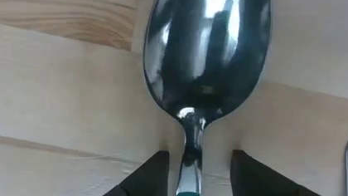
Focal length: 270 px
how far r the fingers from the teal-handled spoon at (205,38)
5.0 centimeters
